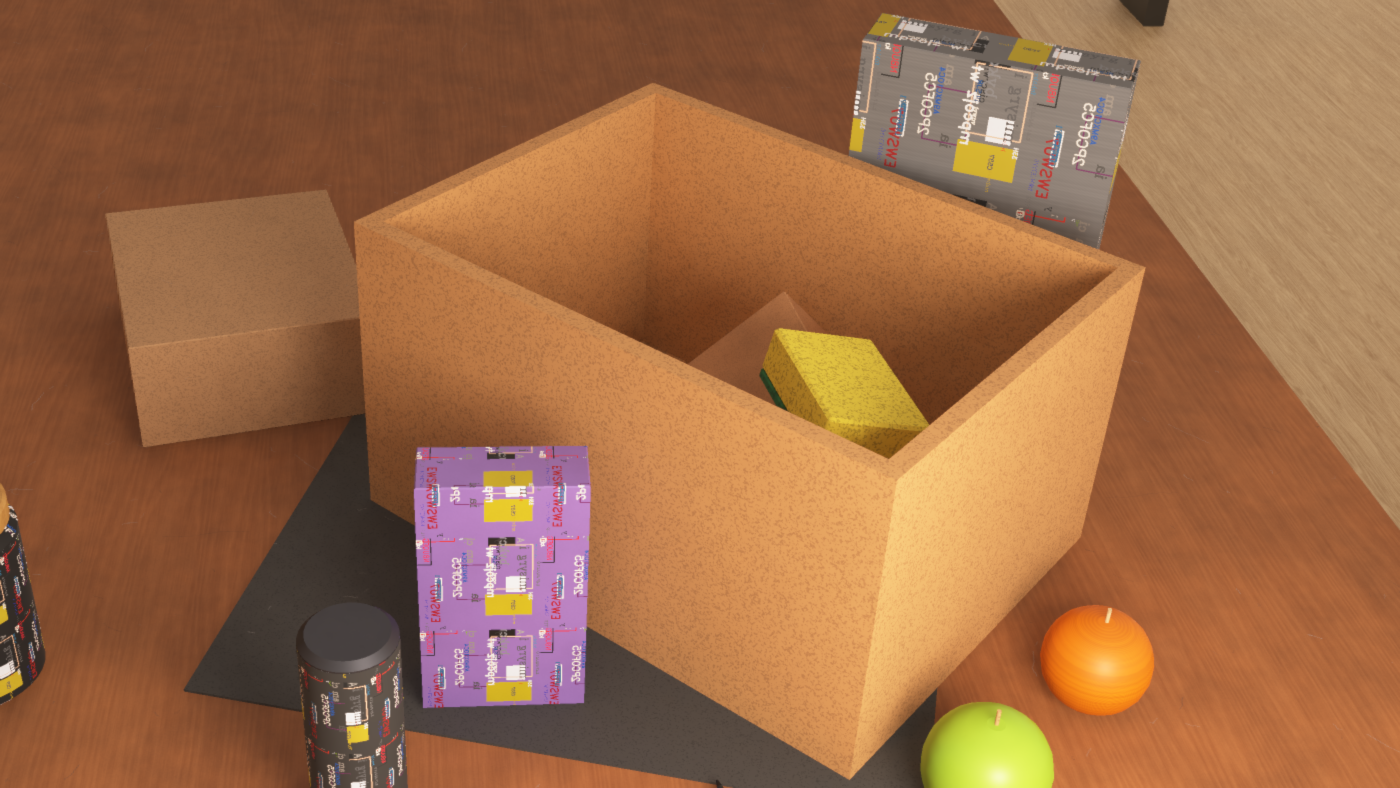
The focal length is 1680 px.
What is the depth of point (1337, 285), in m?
3.16
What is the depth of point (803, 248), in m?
1.22
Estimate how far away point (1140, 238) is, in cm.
157.3
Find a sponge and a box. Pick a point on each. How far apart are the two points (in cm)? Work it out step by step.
Sponge: at (841, 389), depth ≈ 98.8 cm
Box: at (502, 574), depth ≈ 96.0 cm
Gap in the image plane ≈ 22.2 cm
Depth gap = 98.8 − 96.0 = 2.8 cm
Distance = √(gap in the image plane² + depth gap²) = √(22.2² + 2.8²) = 22.4 cm
